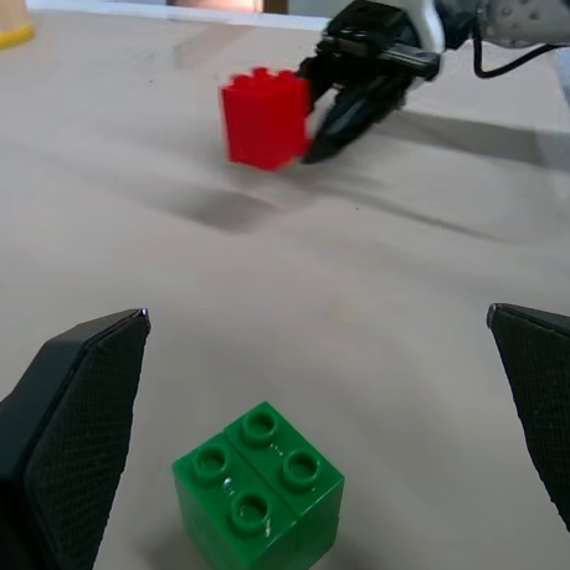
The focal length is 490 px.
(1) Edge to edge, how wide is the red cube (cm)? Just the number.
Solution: 4.4
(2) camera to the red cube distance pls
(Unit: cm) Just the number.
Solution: 23.7
